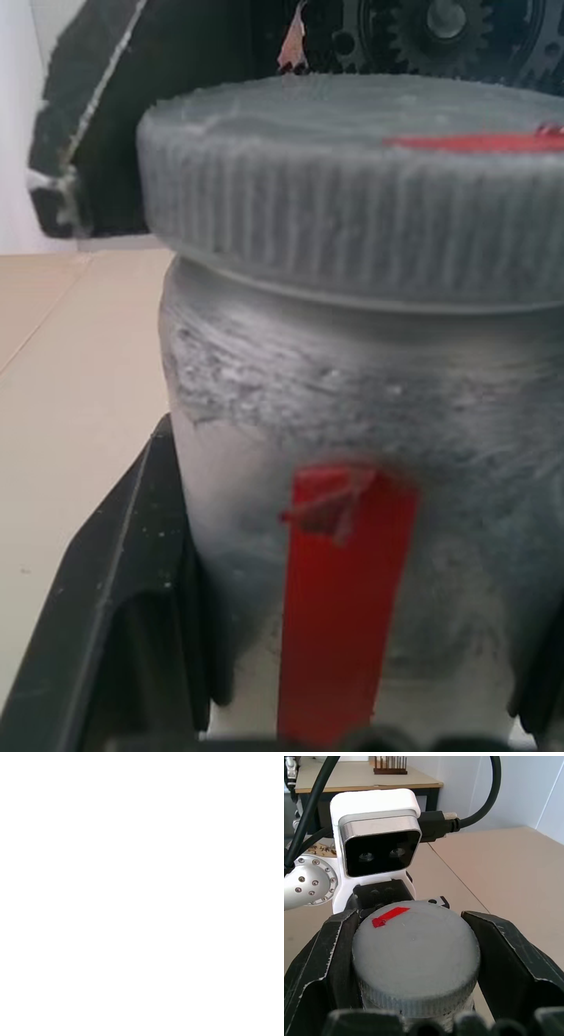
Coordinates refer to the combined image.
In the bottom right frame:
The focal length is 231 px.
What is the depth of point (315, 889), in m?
0.214
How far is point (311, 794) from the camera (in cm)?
12.5
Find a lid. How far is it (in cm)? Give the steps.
Pixel: (416, 957)
Opposite edges: (352, 952), (477, 970)
Apparent size = sqrt((477 - 352)^2 + (970 - 952)^2) = 126 px
True size: about 4.2 cm
Depth = focal length * true size / apparent size = 231 * 4.2 / 126 = 7.7 cm
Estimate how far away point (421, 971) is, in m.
0.073
